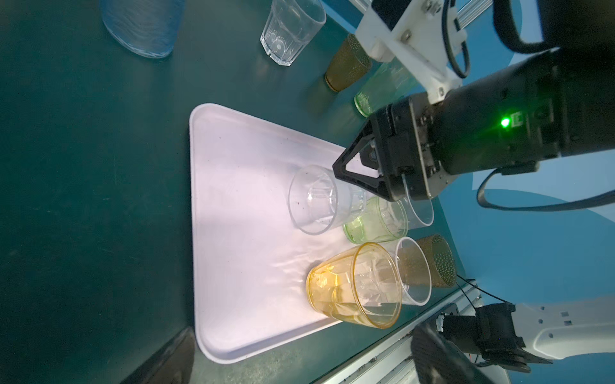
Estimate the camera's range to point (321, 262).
0.289 m
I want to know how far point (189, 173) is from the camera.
0.230 m
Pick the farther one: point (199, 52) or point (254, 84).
point (254, 84)
